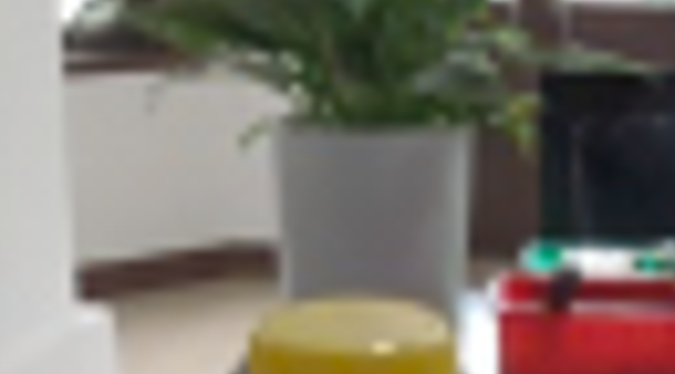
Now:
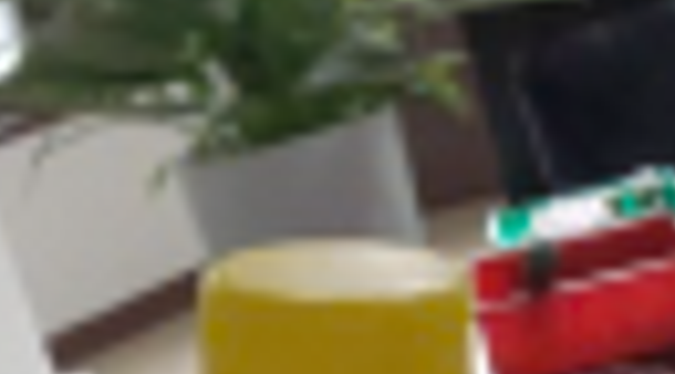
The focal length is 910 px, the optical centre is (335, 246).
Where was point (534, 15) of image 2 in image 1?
[612, 88]
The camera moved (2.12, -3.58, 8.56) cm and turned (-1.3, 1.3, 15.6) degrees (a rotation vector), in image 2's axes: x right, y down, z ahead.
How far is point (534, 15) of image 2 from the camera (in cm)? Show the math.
Match in image 1: (612, 88)
Lens distortion: too large to triangulate
Depth by eye: about 110.0 cm
